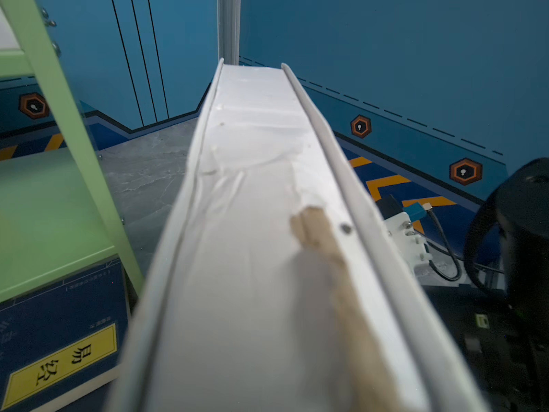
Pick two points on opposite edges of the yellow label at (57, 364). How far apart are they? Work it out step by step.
Physical size ≈ 2.7 cm
Edge pixels: (52, 354), (64, 378)
Size in pixels = √((64 - 52)² + (378 - 354)²) = 27 px
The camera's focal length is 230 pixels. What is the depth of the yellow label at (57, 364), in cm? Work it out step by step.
Distance = focal length · physical size / size in pixels = 230 · 2.7 / 27 = 23.0 cm
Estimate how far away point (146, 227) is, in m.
0.393
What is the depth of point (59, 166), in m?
0.291
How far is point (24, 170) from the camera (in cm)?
28.0
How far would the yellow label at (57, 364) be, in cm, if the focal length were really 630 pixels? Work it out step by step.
Distance = focal length · physical size / size in pixels = 630 · 2.7 / 27 = 63.0 cm
